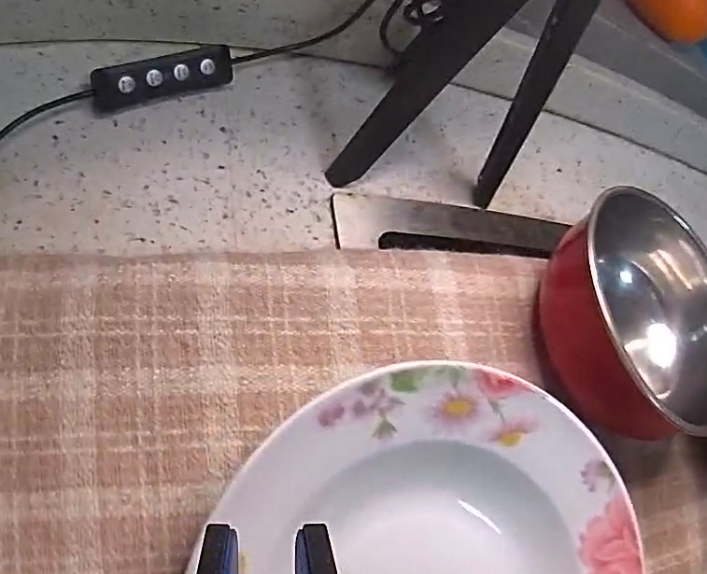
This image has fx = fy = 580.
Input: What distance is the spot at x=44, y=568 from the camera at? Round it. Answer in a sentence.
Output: The spot at x=44, y=568 appears at a camera distance of 14 cm.
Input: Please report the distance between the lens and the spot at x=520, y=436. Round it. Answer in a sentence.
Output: Looking through the camera, the spot at x=520, y=436 is about 19 cm away.
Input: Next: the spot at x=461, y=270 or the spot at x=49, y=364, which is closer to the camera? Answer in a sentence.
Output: Between the spot at x=461, y=270 and the spot at x=49, y=364, the lens is nearest to the spot at x=49, y=364.
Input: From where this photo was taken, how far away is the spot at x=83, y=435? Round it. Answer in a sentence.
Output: The z-distance from the camera to the spot at x=83, y=435 is 16 cm.
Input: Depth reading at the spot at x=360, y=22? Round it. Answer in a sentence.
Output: From the viewpoint of this photo, the spot at x=360, y=22 is 30 cm away.
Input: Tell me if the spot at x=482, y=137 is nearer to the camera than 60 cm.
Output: yes
